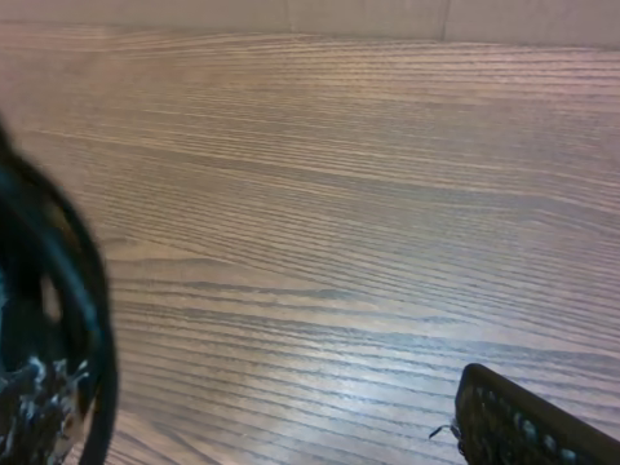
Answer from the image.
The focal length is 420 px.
Question: Checking: how far is the spot at pixel column 361, row 141 from the spot at pixel column 411, row 249, in mm? Leave out the unit.
Answer: 105

Question: Please compute the straight-line distance between the spot at pixel column 151, row 317 and the spot at pixel column 521, row 349. Answer in mm. Leave out the unit.
Answer: 248

Question: Answer this for the image: the spot at pixel column 283, row 235 closer to the camera than the spot at pixel column 252, row 377? Answer yes or no.
Answer: no

